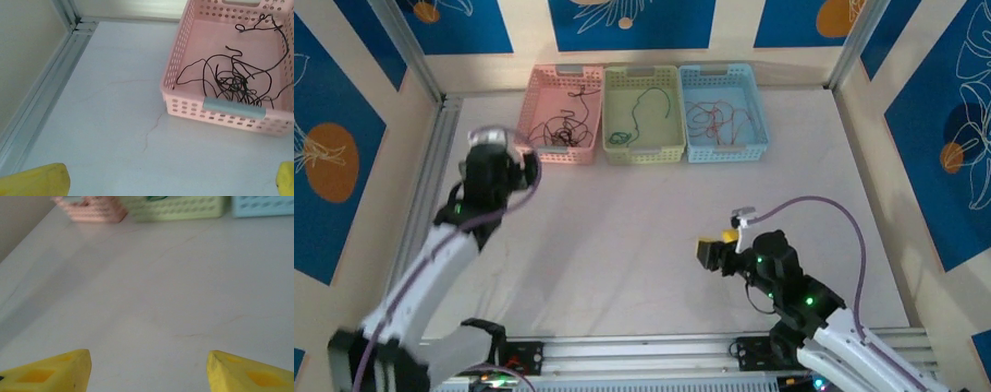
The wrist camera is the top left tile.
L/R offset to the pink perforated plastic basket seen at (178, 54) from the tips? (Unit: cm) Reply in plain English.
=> In the left-right direction, the pink perforated plastic basket seen at (178, 54) is displaced from the claw by 1.3 centimeters to the right.
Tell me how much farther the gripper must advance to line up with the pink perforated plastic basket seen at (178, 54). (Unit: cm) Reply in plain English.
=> Along the gripper's pointing direction, the pink perforated plastic basket seen at (178, 54) lies ahead of the fingertips by 29.6 centimeters.
